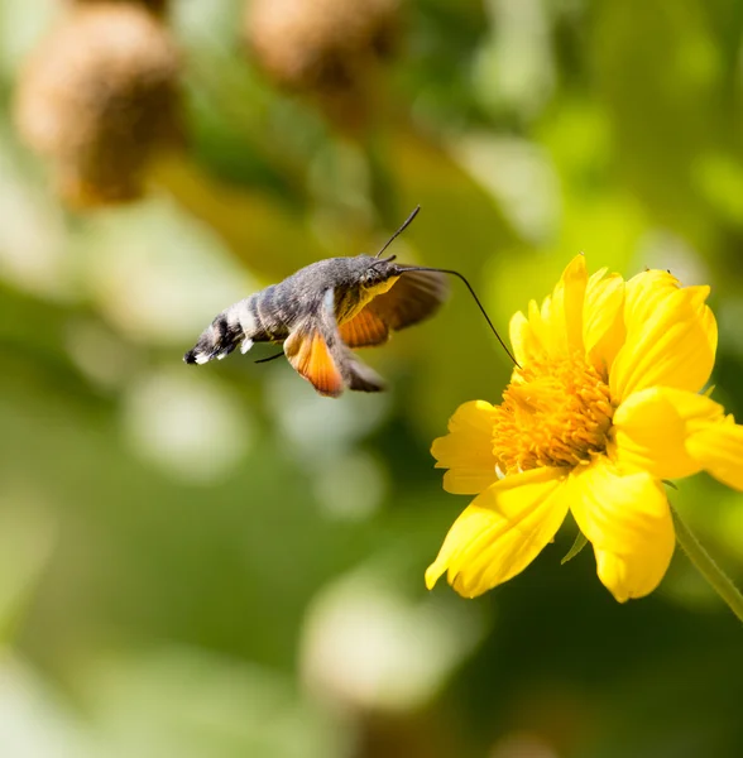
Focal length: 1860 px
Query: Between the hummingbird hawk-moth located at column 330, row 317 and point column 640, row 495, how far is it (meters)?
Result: 0.049 m
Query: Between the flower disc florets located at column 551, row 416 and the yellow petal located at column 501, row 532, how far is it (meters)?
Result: 0.026 m
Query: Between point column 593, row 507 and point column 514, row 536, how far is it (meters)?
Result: 0.011 m
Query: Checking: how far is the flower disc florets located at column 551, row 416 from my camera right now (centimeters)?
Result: 26.6 cm
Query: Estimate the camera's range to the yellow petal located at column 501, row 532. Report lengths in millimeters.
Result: 247 mm
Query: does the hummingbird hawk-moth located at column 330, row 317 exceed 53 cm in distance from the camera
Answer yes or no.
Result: no
